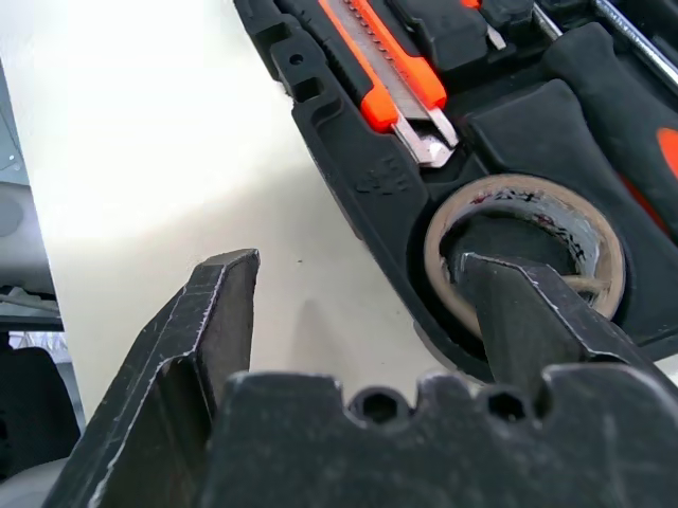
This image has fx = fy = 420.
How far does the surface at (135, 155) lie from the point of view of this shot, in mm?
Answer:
165 mm
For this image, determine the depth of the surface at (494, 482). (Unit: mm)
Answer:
42 mm
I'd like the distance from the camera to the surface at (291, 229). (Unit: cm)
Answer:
14.8 cm
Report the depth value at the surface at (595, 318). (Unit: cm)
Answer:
6.8 cm
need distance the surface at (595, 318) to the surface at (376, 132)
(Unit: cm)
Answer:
8.4 cm
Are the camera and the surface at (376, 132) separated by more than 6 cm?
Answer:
yes
